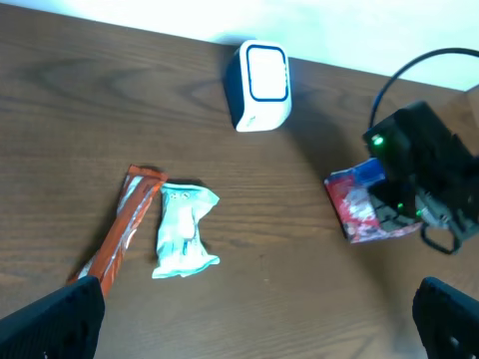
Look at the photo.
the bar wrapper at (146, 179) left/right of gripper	Left
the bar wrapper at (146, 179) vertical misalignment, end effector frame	Down by 11.0 cm
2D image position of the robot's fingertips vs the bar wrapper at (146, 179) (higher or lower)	Lower
